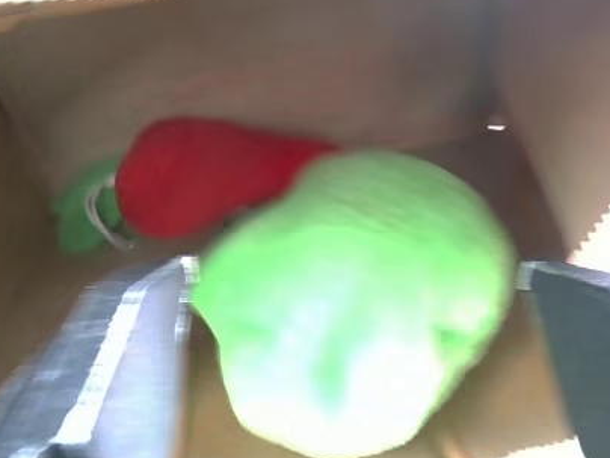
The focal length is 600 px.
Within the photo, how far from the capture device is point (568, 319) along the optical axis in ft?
0.302

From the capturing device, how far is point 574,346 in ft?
0.295

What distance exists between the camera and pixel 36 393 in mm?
65

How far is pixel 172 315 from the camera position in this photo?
3.60 inches

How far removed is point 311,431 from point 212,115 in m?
0.131

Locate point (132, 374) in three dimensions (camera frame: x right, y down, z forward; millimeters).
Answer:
(-21, 17, 72)

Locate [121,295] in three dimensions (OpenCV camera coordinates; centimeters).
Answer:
(-2.5, 0.9, 8.2)

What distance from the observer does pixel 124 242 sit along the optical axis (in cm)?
22.8

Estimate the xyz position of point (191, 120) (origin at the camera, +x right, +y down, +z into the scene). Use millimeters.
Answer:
(-43, -41, 225)

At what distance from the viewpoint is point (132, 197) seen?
0.723 ft

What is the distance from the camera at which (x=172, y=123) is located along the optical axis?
226 mm

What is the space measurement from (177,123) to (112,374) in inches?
6.67

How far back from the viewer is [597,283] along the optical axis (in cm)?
8.4

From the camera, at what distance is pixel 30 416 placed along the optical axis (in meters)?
0.062
